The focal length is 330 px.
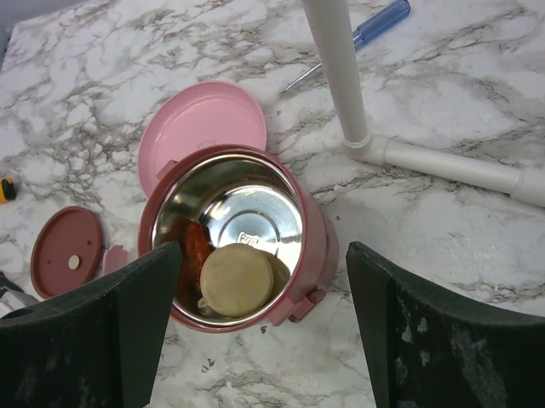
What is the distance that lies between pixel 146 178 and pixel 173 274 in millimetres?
370

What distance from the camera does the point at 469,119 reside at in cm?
36.6

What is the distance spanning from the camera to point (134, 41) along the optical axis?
1.924 feet

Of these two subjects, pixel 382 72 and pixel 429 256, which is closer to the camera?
pixel 429 256

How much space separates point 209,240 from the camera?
1.032ft

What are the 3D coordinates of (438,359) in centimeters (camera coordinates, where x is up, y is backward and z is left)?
(-3.0, -6.6, -3.2)

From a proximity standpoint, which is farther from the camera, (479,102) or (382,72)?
(382,72)

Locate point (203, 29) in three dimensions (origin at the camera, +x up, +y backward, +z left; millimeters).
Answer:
(287, -535, 115)

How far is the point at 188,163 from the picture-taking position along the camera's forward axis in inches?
11.02

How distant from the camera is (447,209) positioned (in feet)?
1.155

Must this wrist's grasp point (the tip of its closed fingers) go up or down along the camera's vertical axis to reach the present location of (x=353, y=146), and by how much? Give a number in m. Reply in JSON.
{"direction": "up", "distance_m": 0.083}

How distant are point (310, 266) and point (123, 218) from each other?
358mm

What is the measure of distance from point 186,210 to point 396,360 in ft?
0.806

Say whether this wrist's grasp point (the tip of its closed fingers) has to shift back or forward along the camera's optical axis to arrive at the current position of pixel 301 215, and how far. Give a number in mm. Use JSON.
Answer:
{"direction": "forward", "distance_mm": 92}

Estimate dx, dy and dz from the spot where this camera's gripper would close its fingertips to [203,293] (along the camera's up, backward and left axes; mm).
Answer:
(-49, -111, 50)

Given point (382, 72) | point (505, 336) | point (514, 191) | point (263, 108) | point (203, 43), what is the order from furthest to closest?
point (203, 43) > point (263, 108) > point (382, 72) > point (514, 191) > point (505, 336)

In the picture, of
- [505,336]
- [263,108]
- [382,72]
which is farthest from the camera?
[263,108]

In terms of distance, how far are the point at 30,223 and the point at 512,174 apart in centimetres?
69.5

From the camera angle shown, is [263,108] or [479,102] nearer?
[479,102]

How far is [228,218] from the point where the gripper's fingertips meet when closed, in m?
0.171

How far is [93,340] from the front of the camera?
7.9cm

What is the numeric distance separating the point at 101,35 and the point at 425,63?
57.5cm

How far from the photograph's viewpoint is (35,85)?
25.79 inches

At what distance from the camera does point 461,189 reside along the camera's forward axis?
35.2cm

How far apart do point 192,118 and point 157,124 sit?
0.052 m

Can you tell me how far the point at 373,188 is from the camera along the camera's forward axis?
384 mm

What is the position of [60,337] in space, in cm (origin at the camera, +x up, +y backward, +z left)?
(-2.7, -6.7, 4.4)
